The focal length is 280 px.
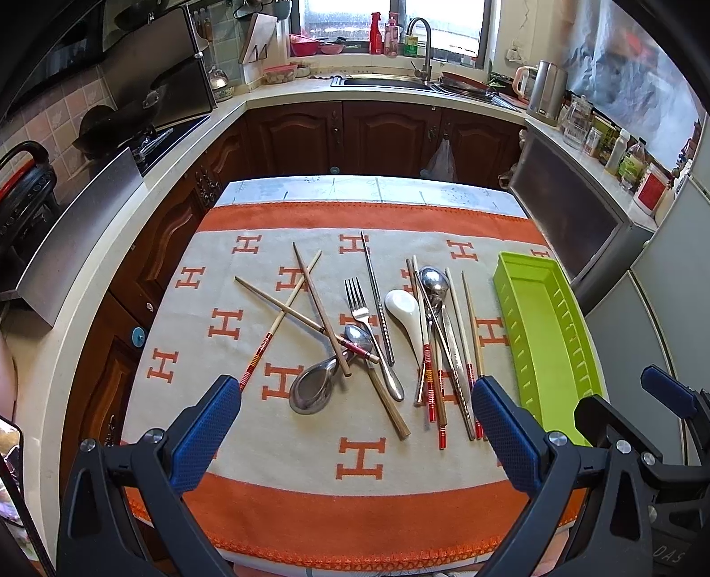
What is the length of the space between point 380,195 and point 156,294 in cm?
49.3

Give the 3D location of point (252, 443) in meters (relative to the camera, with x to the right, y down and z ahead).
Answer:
(-0.107, 0.161, 0.242)

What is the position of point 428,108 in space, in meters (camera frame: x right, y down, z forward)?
(0.269, -0.662, 0.824)

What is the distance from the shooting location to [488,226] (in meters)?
0.466

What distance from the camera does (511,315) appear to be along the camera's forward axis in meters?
0.317

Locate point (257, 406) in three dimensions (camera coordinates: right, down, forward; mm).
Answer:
(-106, 128, 268)

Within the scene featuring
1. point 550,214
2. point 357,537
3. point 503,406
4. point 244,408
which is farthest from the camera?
point 550,214

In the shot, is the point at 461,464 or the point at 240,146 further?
the point at 240,146

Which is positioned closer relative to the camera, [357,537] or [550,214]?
[357,537]

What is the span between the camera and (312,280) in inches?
14.55

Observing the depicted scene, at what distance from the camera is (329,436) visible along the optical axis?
251mm

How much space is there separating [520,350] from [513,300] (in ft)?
0.214

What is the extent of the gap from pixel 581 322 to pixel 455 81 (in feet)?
3.723

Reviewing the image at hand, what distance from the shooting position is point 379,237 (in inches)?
17.04

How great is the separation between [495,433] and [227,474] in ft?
0.883

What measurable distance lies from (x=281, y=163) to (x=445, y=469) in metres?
1.094

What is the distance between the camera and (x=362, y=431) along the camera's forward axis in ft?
0.839

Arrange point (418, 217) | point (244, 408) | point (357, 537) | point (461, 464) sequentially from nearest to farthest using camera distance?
point (357, 537) → point (461, 464) → point (244, 408) → point (418, 217)

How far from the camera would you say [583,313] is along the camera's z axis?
678 millimetres

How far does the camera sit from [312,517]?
19.6cm

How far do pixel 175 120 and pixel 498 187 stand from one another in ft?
4.455

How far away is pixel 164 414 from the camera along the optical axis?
248 mm
